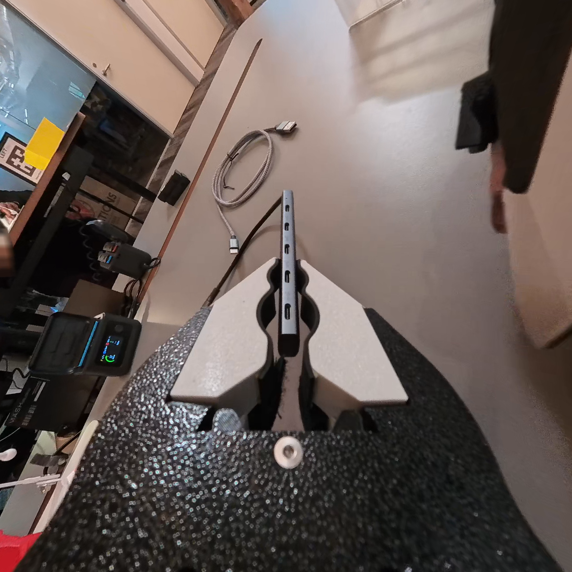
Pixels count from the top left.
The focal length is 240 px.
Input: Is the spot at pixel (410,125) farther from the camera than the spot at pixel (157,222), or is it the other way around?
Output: The spot at pixel (157,222).
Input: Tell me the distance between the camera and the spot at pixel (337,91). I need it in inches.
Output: ~9.9 in.
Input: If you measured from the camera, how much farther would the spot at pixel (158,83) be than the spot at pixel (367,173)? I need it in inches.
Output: ~123.1 in.
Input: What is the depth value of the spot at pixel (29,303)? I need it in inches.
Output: ~72.0 in.
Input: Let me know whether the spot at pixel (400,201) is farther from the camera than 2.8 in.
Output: Yep.
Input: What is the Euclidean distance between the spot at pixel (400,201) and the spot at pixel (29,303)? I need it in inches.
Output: ~103.6 in.
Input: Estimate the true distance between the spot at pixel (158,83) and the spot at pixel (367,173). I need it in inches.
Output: ~178.0 in.
